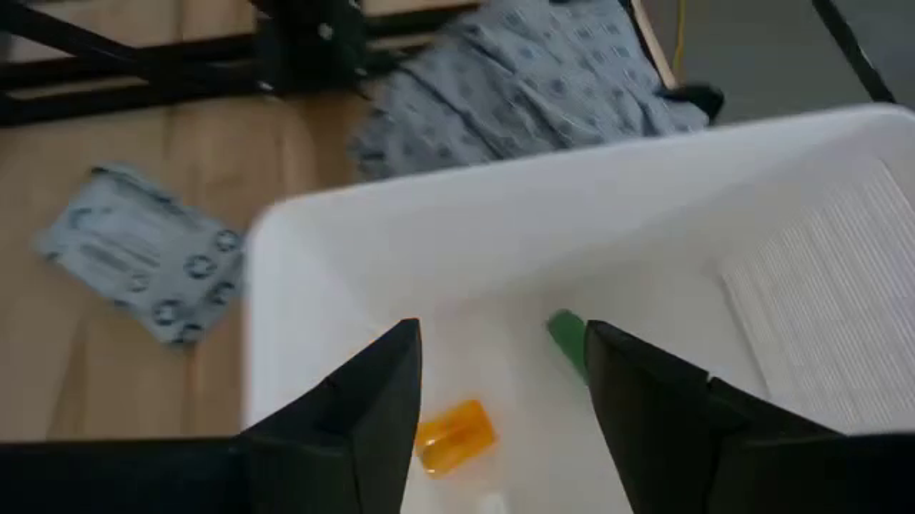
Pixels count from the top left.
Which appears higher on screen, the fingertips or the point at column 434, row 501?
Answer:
the fingertips
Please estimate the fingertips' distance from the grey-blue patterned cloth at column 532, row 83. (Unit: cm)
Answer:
34.5 centimeters
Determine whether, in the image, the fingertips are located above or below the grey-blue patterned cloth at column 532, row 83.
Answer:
below
